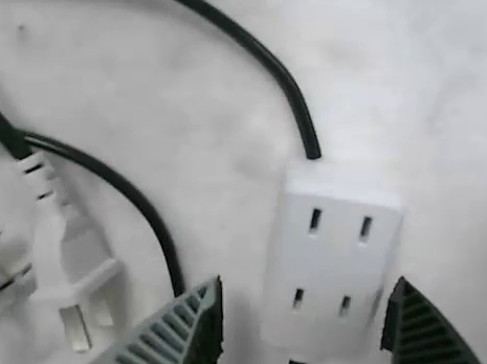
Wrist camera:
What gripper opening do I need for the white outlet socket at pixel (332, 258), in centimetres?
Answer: 3.3 cm
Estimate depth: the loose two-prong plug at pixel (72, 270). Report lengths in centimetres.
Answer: 12.9 cm
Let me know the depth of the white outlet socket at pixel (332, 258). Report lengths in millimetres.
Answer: 127 mm
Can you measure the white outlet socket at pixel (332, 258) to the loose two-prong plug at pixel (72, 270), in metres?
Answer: 0.070 m
